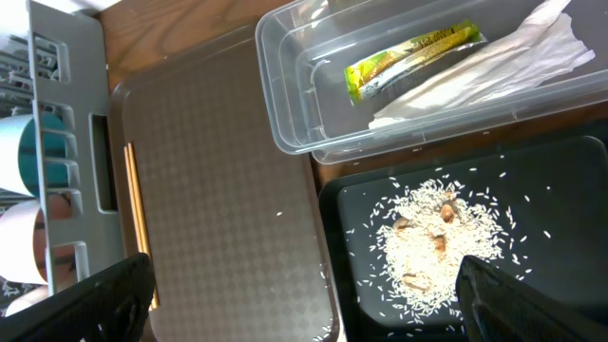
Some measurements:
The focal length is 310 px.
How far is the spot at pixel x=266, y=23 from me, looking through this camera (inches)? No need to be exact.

roughly 11 inches

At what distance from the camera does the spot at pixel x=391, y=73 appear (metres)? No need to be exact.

roughly 0.31 metres

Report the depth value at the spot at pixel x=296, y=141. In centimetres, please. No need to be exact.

roughly 28 centimetres

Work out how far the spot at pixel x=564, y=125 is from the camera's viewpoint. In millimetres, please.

roughly 277 millimetres

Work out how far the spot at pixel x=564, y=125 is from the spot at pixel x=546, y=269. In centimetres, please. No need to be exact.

roughly 13 centimetres

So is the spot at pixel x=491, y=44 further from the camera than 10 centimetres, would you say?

yes

